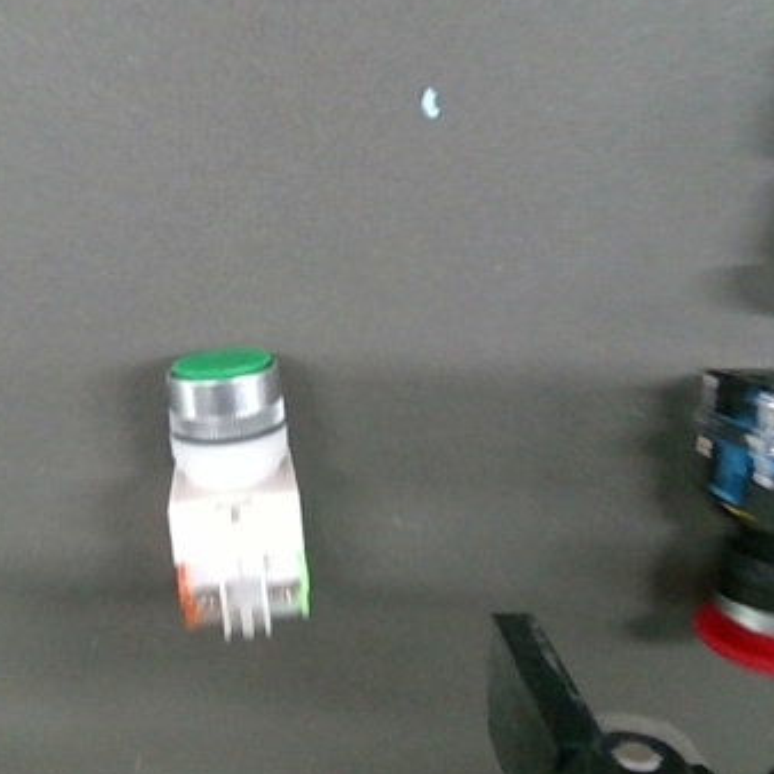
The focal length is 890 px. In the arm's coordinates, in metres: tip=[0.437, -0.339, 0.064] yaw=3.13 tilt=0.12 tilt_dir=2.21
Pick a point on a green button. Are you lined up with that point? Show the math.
Green button: at (227, 362)
Spot straight below the gripper: (230, 581)
Gap right in the picture ≈ 0.001 m
Gap up in the picture ≈ 0.047 m
Picture right, in the arm's axes = (cos(yaw), sin(yaw)) = (cos(3.13), sin(3.13)) = (-1.000, 0.012)
Picture up, in the arm's axes = (-sin(yaw), cos(yaw)) = (-0.012, -1.000)
Move = gap right × picture right + gap up × picture up = 0.001 × (-1.000, 0.012) + 0.047 × (-0.012, -1.000) = (-0.002, -0.047) m
New position = tip + move = (0.437, -0.339) + (-0.002, -0.047) = (0.435, -0.386) m
Length of the move = √((-0.002)² + (-0.047)²) = 0.047 m
Lined up (within 0.02 m)? 0.047 ≥ 0.02, so no
